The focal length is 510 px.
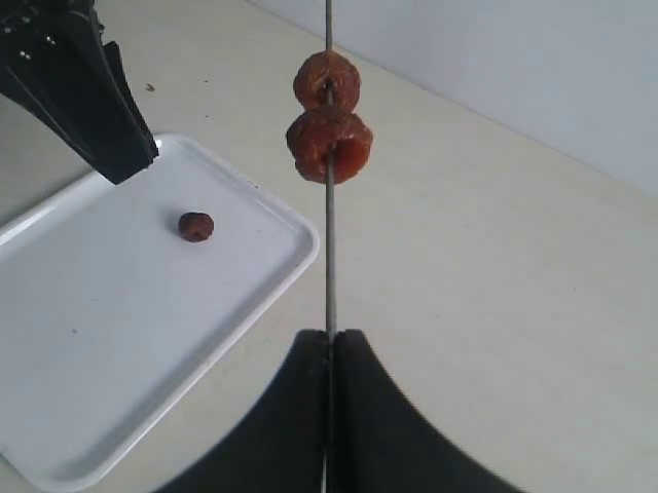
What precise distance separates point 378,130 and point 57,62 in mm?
371

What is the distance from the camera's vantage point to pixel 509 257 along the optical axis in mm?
458

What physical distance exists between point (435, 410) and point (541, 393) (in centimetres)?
8.6

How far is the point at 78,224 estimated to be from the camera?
1.340ft

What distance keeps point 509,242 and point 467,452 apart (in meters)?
0.197

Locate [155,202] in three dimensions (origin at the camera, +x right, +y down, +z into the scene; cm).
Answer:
(-14.6, -2.1, 43.2)

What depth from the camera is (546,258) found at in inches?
18.25

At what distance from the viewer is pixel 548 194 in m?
0.514

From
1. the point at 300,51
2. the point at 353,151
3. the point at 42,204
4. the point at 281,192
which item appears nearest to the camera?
the point at 353,151

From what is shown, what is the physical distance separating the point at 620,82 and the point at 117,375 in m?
0.495

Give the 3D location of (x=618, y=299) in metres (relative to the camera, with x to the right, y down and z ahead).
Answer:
(0.255, 0.064, 0.448)

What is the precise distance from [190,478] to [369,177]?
17.29 inches

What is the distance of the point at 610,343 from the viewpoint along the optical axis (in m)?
0.419

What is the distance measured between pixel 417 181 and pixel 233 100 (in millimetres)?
208

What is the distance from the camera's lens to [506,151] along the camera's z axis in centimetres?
54.6

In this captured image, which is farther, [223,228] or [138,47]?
[138,47]

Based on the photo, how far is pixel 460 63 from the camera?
0.549m

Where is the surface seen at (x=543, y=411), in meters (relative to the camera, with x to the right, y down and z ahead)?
(0.159, 0.135, 0.375)

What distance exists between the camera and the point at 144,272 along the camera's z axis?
1.284 ft

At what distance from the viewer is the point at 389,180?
49.3 cm

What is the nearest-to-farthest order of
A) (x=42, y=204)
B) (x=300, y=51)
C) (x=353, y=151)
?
(x=353, y=151) → (x=42, y=204) → (x=300, y=51)

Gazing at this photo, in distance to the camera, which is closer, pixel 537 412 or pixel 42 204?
pixel 537 412

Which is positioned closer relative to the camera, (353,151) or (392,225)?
(353,151)
